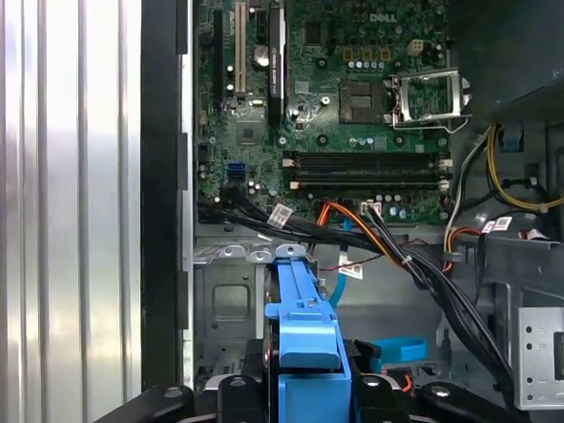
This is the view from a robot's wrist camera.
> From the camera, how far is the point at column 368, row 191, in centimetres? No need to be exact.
approx. 36 centimetres
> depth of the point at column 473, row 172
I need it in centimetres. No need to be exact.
approx. 39 centimetres
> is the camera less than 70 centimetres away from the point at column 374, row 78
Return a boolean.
true
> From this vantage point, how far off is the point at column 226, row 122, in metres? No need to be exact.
approx. 0.36 metres
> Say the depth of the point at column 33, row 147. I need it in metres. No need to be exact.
approx. 0.37 metres
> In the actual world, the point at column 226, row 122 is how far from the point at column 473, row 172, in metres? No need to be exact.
approx. 0.25 metres
